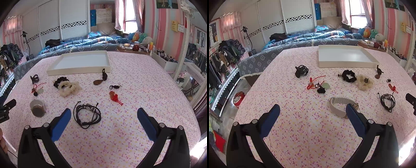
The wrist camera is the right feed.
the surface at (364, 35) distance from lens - 110 centimetres
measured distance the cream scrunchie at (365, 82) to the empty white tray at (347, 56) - 23 centimetres
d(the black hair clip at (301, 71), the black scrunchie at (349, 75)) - 19 centimetres
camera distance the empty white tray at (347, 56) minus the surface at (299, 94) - 16 centimetres
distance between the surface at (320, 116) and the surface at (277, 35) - 255 centimetres
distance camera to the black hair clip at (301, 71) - 31 centimetres
